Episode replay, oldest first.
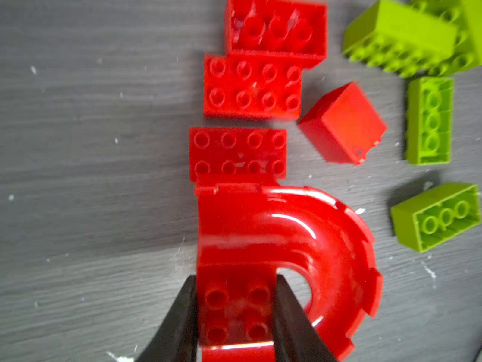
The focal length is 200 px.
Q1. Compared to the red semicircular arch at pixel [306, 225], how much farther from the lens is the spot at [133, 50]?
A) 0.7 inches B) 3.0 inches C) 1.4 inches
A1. C) 1.4 inches

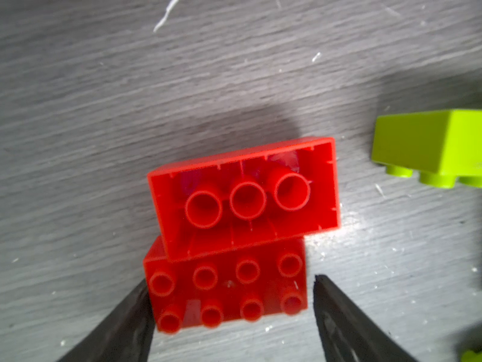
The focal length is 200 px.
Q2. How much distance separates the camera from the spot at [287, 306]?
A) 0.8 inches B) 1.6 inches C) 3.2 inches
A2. C) 3.2 inches

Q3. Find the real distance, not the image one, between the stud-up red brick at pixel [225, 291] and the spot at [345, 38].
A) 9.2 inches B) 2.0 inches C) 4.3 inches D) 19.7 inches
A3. C) 4.3 inches

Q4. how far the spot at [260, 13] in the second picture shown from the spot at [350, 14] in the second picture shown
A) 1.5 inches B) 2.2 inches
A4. A) 1.5 inches

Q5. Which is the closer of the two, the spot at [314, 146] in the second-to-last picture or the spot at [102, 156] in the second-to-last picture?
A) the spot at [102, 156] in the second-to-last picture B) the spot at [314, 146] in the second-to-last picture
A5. A) the spot at [102, 156] in the second-to-last picture

